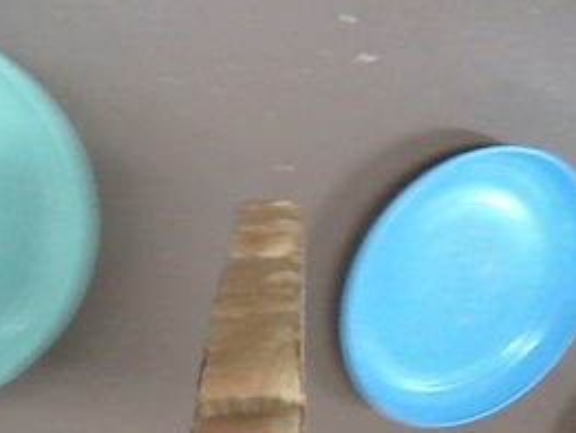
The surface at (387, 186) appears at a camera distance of 53.0 cm.
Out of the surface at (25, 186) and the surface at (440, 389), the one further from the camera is the surface at (440, 389).
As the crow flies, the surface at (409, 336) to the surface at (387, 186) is 10.6 cm.
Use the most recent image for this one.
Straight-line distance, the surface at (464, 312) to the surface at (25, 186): 30.3 cm.
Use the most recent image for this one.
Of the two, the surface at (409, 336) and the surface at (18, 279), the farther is the surface at (409, 336).
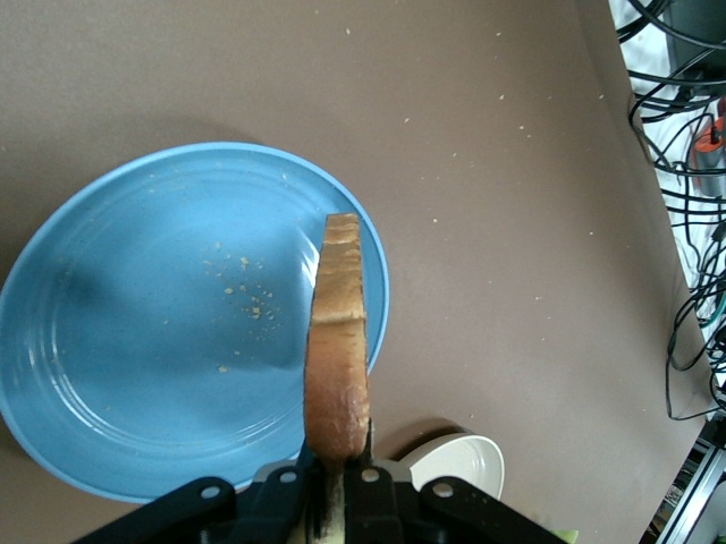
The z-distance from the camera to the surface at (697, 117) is 51.5 cm.
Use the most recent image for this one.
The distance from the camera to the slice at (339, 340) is 12.6 cm.
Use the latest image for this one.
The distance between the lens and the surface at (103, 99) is 18.9 cm.
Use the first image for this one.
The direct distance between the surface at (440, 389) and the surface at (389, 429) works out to 4.7 cm.
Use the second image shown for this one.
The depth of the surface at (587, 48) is 36.4 cm.
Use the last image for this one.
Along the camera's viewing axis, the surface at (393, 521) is 9.2 cm out.
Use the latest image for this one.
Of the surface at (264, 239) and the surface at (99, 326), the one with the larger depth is the surface at (264, 239).
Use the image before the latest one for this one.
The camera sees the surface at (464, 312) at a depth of 58.0 cm.
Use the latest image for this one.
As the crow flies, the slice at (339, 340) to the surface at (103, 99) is 15.6 cm.
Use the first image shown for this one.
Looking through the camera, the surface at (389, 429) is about 59.8 cm away.
